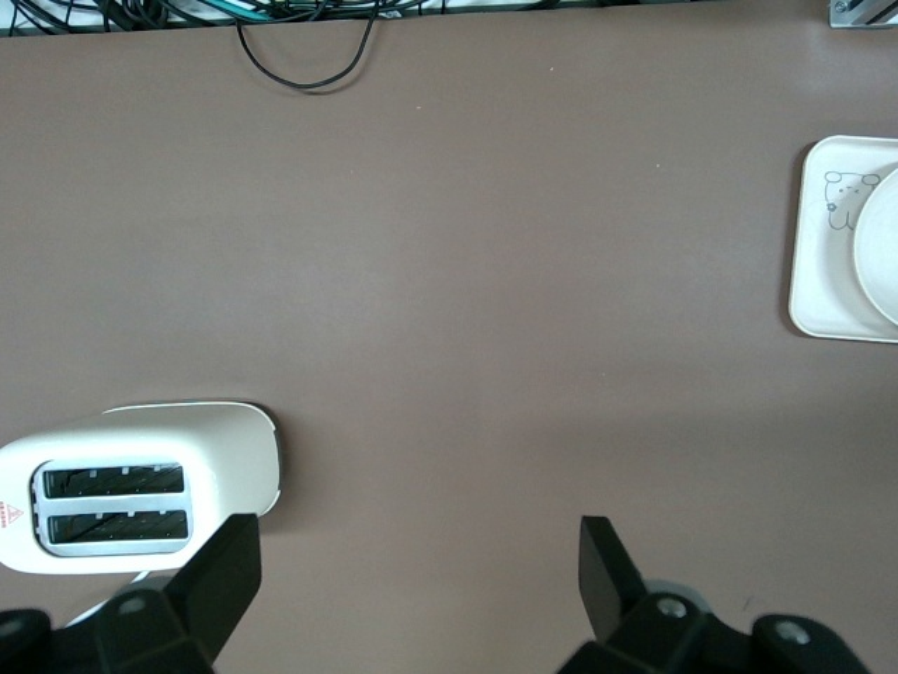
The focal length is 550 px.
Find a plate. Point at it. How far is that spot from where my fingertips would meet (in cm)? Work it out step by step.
Where the fingertips would meet: at (419, 548), depth ≈ 16.4 cm
Plate: at (831, 308), depth ≈ 60.7 cm
Forward = object depth - fingertip depth = 60.7 - 16.4 = 44.3 cm
Right of the fingertips ≈ 43.6 cm
Down from the fingertips ≈ -10.1 cm
Distance = sqrt(forward^2 + right^2 + down^2) = sqrt(44.3^2 + 43.6^2 + (-10.1)^2) = 63.0 cm
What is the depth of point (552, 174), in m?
0.61
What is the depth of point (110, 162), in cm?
62.2
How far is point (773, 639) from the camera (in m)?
0.09
